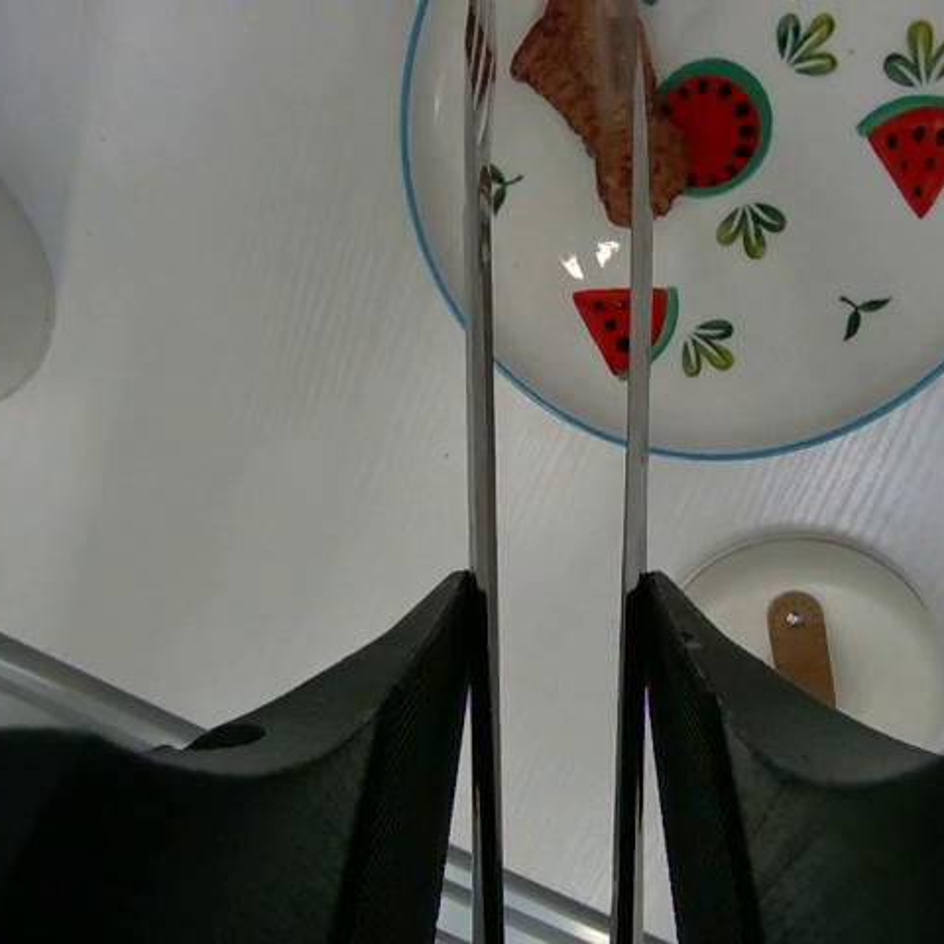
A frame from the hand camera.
* **end effector approach distance the food located at <555, 59> (millimetres):** 180
* **left or right from the gripper to the watermelon-printed plate located at <882, 146>:** right
* **fingertip approach offset of the watermelon-printed plate located at <882, 146> (millimetres):** 155
